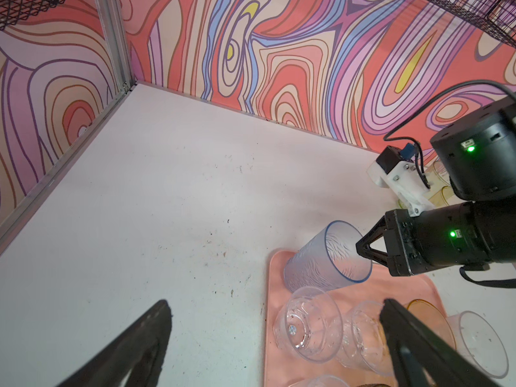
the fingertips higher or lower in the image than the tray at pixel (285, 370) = higher
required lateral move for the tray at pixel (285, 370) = right
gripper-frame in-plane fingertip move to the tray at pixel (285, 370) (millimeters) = right by 15, down by 278
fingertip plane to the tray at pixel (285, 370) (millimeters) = 111
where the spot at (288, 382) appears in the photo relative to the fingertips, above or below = below
